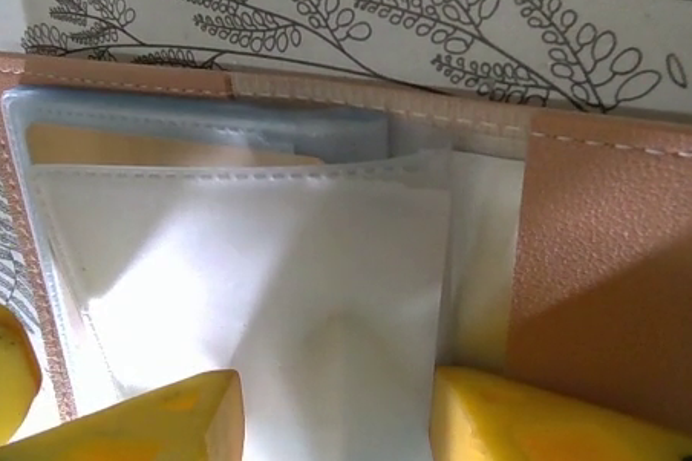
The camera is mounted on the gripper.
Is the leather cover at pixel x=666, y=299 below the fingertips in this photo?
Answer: No.
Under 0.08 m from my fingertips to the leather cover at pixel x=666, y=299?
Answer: Yes.
